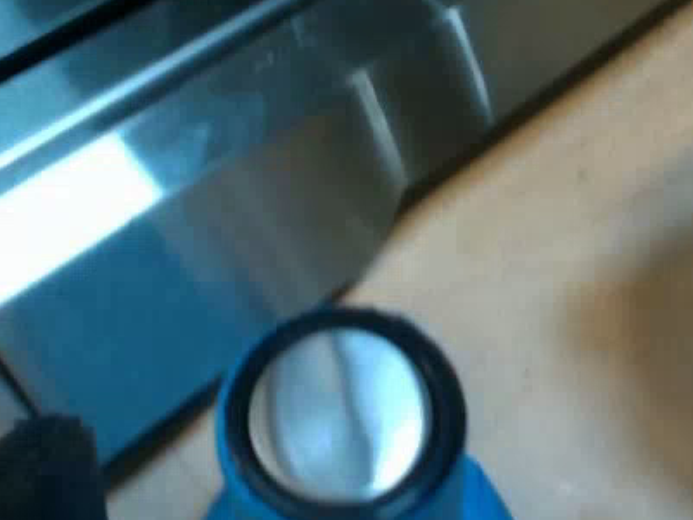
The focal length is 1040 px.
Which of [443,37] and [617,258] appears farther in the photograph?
[617,258]

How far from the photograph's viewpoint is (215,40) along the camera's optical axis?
0.147 metres

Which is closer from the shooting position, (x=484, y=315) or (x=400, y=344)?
(x=400, y=344)

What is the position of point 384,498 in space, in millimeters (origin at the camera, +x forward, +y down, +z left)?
(96, 22, -3)

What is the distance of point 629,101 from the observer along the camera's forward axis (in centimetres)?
21.2

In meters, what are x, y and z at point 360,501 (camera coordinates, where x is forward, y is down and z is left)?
(0.096, 0.022, -0.001)

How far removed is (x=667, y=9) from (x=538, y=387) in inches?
3.86

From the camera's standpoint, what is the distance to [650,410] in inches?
6.89

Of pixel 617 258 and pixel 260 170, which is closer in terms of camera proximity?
pixel 260 170

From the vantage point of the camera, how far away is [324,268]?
167mm

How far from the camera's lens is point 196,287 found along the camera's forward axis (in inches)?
5.90

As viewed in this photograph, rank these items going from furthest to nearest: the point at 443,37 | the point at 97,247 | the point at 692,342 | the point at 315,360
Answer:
the point at 692,342
the point at 443,37
the point at 97,247
the point at 315,360

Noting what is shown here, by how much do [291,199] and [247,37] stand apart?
24mm

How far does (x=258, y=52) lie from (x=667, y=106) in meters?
0.101

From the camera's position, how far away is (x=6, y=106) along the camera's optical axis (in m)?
0.140

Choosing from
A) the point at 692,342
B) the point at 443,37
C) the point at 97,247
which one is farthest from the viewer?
the point at 692,342

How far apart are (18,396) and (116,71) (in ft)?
0.148

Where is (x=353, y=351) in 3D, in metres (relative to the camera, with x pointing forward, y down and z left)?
(0.104, 0.009, -0.001)

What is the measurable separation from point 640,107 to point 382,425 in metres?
0.134

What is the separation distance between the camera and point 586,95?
21.4cm

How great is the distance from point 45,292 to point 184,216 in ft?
0.067

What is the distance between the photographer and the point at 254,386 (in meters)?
0.103

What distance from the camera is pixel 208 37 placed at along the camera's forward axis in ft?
0.484
